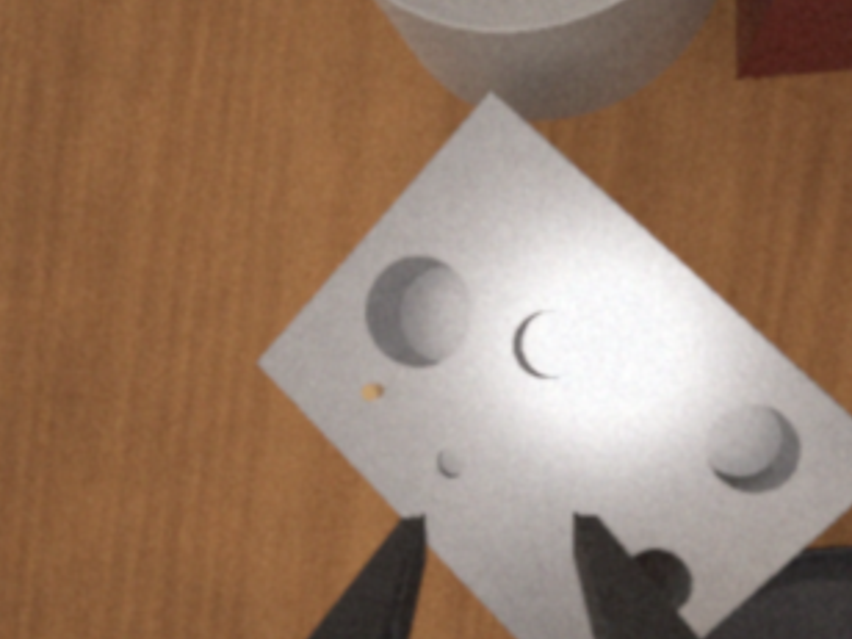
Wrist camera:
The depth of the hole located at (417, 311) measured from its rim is 4 cm.
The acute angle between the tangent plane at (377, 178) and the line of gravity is 90 degrees.
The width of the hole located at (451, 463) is 1 cm.
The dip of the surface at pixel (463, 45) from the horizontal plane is 90 degrees.
